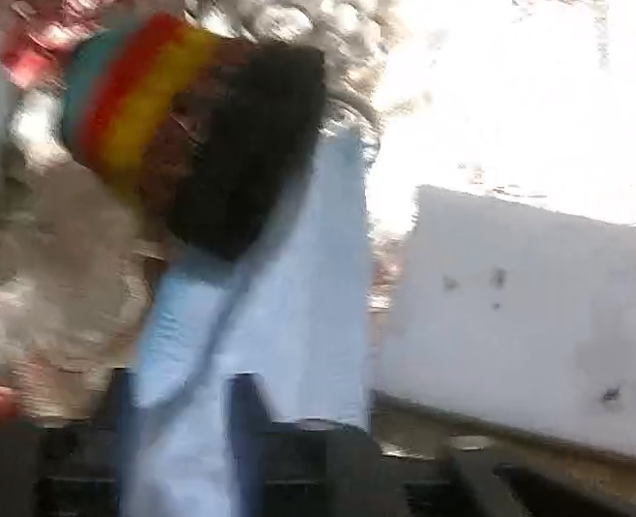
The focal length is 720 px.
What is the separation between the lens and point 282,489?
0.303 feet

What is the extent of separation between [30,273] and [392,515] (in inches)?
7.63

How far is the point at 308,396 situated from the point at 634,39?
160mm

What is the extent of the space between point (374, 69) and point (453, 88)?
0.093 ft

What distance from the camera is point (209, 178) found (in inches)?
7.71

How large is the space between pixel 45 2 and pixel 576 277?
0.825ft

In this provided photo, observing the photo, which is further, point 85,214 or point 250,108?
point 85,214

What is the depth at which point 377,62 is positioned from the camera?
0.787ft

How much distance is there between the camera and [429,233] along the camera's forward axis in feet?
0.636

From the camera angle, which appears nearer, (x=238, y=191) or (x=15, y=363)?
(x=238, y=191)

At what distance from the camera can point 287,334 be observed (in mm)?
191

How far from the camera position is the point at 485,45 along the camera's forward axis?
23.3 cm

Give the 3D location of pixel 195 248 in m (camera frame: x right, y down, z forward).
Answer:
(-0.035, -0.003, 0.206)

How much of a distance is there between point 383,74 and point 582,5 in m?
0.077

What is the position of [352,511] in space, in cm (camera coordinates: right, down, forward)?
(0.5, 2.8, 7.6)

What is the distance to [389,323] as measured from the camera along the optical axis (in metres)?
0.185

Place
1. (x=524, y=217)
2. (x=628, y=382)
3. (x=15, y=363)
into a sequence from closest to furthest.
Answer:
1. (x=628, y=382)
2. (x=524, y=217)
3. (x=15, y=363)

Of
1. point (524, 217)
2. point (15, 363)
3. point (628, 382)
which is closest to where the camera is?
point (628, 382)

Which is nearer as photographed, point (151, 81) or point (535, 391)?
point (535, 391)

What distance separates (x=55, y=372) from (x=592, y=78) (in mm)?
198

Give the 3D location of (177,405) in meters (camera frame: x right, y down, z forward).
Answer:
(-0.036, 0.039, 0.187)

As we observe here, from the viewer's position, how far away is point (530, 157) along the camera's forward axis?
21.4cm

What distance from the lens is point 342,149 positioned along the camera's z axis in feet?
0.712
